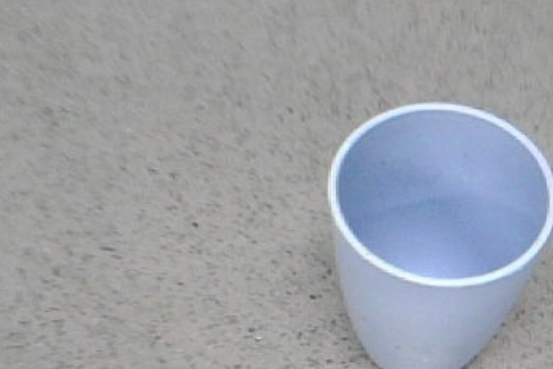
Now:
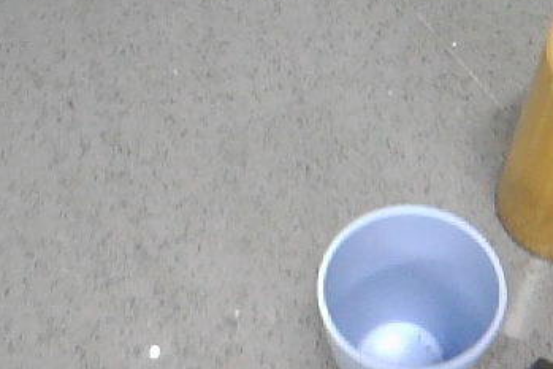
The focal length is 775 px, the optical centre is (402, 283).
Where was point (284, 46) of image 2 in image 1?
out of view
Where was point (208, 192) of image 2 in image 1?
out of view
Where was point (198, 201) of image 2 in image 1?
[543, 88]
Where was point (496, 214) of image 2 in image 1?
out of view
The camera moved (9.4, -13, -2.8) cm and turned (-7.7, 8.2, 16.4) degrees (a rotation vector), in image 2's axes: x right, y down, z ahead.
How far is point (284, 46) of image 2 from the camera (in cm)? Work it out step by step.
Match in image 1: out of view, so can't triangulate
Estimated depth ≈ 50.4 cm
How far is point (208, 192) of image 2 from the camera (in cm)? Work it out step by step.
Match in image 1: out of view, so can't triangulate
Estimated depth ≈ 45.6 cm
